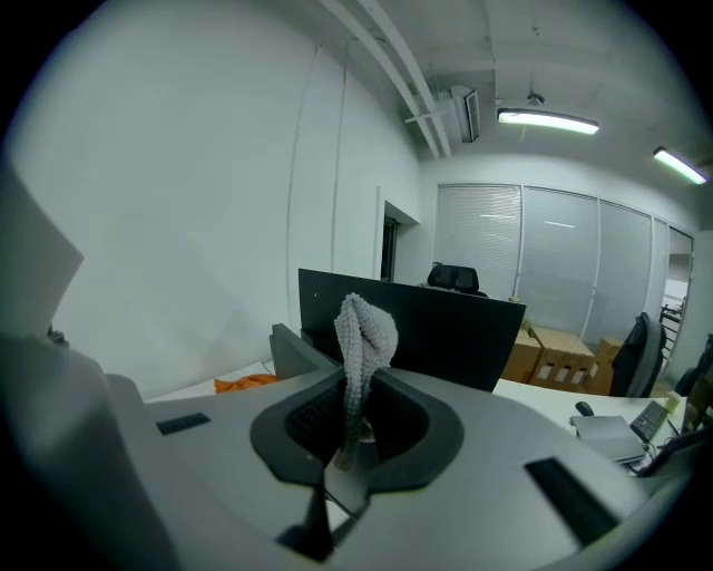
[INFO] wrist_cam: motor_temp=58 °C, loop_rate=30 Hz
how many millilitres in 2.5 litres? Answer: 2.5 litres is 2500 millilitres.
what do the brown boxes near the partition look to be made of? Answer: They look like cardboard.
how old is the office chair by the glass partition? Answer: can't tell from a photo
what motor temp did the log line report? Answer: It reported a motor temp of 58 °C.
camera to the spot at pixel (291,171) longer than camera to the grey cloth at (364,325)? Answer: yes
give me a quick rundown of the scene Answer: It's a wide fisheye view of an office with white walls, strip lights and a glass partition with blinds. A dark gripper in front holds something pale and textured over a desk area, with a black panel behind it. Boxes, chairs and a desk with a keyboard and mouse are off to the right.
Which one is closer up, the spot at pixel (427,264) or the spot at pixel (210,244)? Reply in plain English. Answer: The spot at pixel (210,244), by the look of it.
